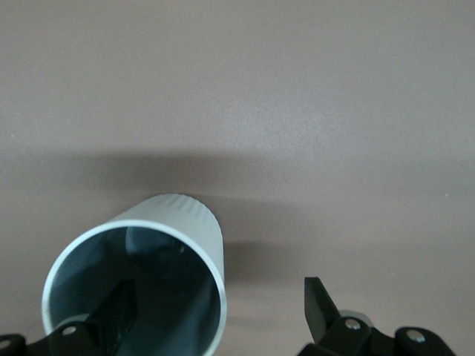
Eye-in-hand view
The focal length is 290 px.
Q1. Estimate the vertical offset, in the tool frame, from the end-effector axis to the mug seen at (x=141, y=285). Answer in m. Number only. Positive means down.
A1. 0.023

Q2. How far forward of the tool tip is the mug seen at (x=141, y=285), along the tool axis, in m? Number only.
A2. 0.043

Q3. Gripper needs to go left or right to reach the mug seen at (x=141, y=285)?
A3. left

